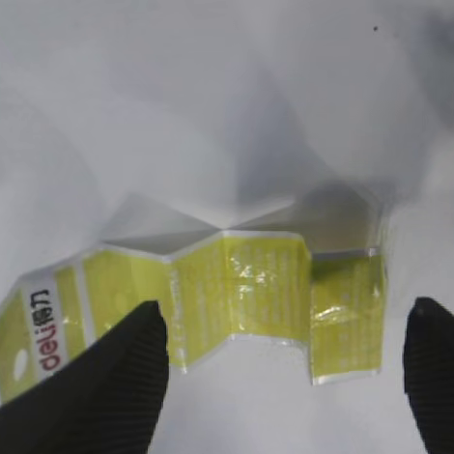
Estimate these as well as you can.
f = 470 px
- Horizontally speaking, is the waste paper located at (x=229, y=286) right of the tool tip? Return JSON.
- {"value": false}
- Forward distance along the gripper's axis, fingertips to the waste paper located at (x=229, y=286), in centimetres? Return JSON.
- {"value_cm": 2.8}
